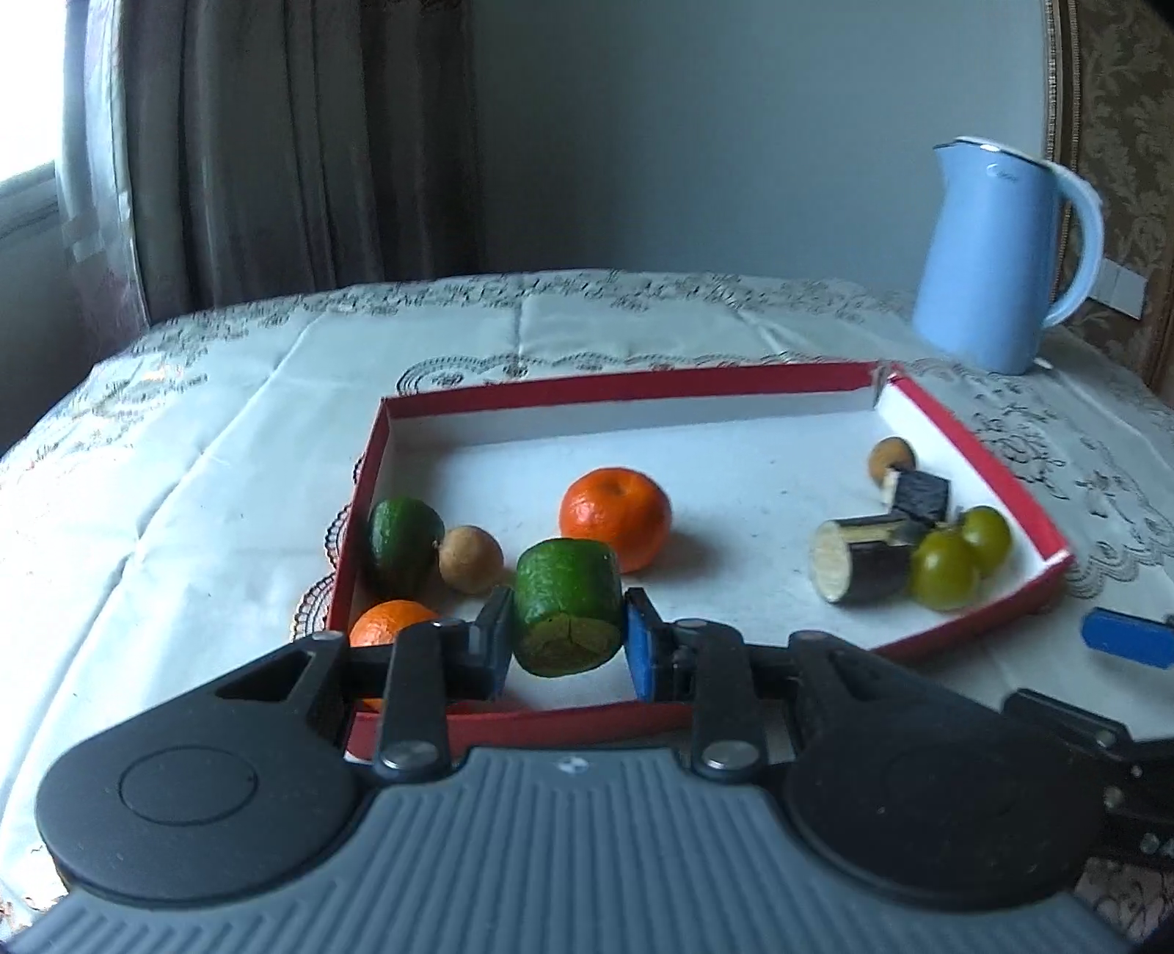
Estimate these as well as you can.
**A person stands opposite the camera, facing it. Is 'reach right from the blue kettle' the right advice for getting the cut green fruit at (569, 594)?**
yes

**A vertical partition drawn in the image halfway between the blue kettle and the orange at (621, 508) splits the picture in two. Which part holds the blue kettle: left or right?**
right

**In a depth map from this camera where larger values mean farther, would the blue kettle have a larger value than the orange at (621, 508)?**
yes

